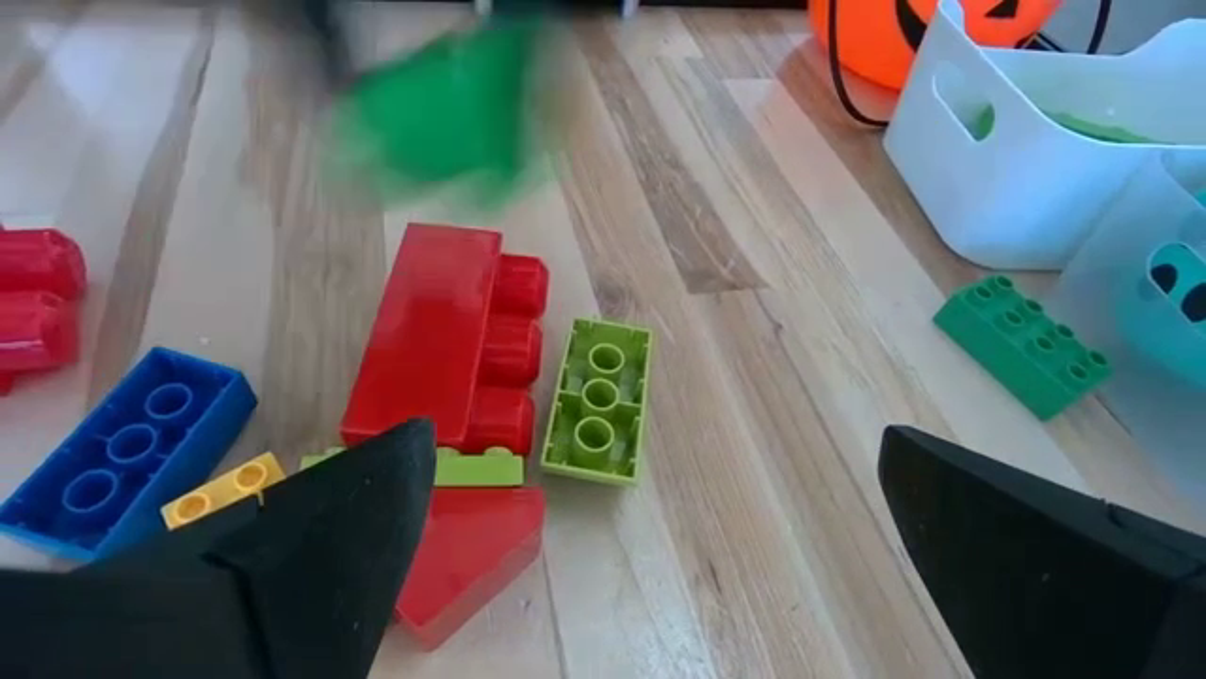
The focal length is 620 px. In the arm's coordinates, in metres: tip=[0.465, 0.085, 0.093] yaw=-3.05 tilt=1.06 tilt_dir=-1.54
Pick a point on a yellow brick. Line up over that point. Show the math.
Yellow brick: at (266, 464)
Going straight down, the gripper lands at: (602, 619)
Gap right in the picture ≈ -0.104 m
Gap up in the picture ≈ 0.035 m
Picture right, in the arm's axes = (cos(yaw), sin(yaw)) = (cos(-3.05), sin(-3.05)) = (-0.996, -0.091)
Picture up, in the arm's axes = (-sin(yaw), cos(yaw)) = (0.091, -0.996)
Move = gap right · picture right + gap up · picture up = -0.104 · (-0.996, -0.091) + 0.035 · (0.091, -0.996) = (0.107, -0.025) m
Goal = tip + move = (0.465, 0.085) + (0.107, -0.025) = (0.572, 0.060) m
Distance to move = √(0.107² + (-0.025)²) = 0.110 m
Lined up before moving (within 0.02 m)? 0.110 ≥ 0.02, so no
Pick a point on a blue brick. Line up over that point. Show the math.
Blue brick: at (144, 449)
Going straight down, the gripper lands at: (602, 619)
Gap right in the picture ≈ -0.145 m
Gap up in the picture ≈ 0.040 m
Picture right, in the arm's axes = (cos(yaw), sin(yaw)) = (cos(-3.05), sin(-3.05)) = (-0.996, -0.091)
Picture up, in the arm's axes = (-sin(yaw), cos(yaw)) = (0.091, -0.996)
Move = gap right · picture right + gap up · picture up = -0.145 · (-0.996, -0.091) + 0.040 · (0.091, -0.996) = (0.148, -0.027) m
Goal = tip + move = (0.465, 0.085) + (0.148, -0.027) = (0.613, 0.058) m
Distance to move = √(0.148² + (-0.027)²) = 0.150 m
Lined up before moving (within 0.02 m)? 0.150 ≥ 0.02, so no
